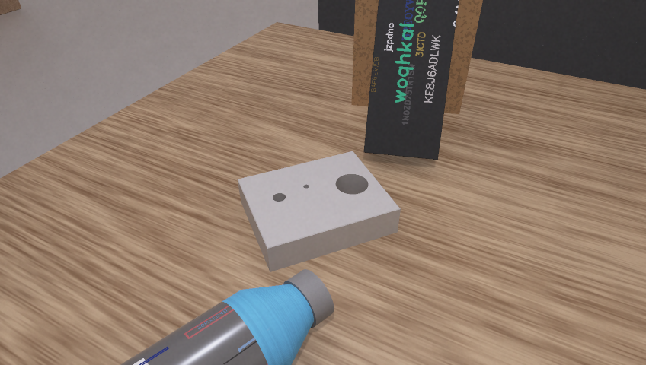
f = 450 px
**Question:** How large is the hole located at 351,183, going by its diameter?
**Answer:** 2.5 centimeters.

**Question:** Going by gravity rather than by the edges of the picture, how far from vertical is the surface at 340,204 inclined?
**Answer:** 90°.

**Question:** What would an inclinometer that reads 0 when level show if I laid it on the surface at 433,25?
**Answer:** 63°.

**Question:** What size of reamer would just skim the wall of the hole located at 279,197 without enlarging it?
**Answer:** 1.0 centimeters.

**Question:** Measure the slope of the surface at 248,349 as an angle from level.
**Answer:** 41°.

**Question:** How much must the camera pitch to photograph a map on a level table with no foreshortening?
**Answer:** 52°.

